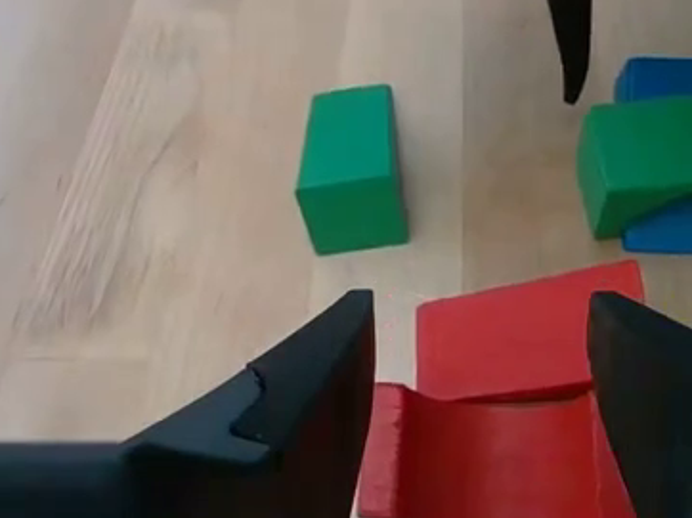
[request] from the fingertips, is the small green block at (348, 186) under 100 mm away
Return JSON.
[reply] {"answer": true}
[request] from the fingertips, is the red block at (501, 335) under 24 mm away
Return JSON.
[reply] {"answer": false}
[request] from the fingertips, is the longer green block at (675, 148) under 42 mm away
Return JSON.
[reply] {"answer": false}
